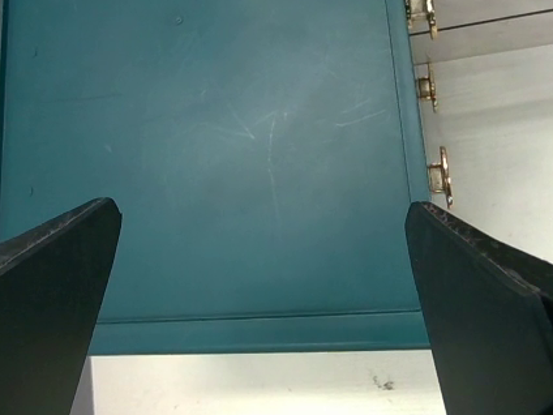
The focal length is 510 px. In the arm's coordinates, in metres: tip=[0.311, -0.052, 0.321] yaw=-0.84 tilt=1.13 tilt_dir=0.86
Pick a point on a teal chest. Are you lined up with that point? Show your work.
Teal chest: pixel (194, 93)
Spot straight below the gripper: (318, 231)
Gap right in the image ≈ -0.062 m
Gap up in the image ≈ 0.069 m
Image right, in the arm's axes = (cos(yaw), sin(yaw)) = (cos(-0.84), sin(-0.84)) = (0.667, -0.745)
Image up, in the arm's axes = (-sin(yaw), cos(yaw)) = (0.745, 0.667)
Move = gap right · image right + gap up · image up = -0.062 · (0.667, -0.745) + 0.069 · (0.745, 0.667) = (0.010, 0.092) m
Goal = tip + move = (0.311, -0.052) + (0.010, 0.092) = (0.321, 0.040) m
Distance to move = √(0.010² + 0.092²) = 0.093 m
Lined up (within 0.02 m)? 0.093 ≥ 0.02, so no
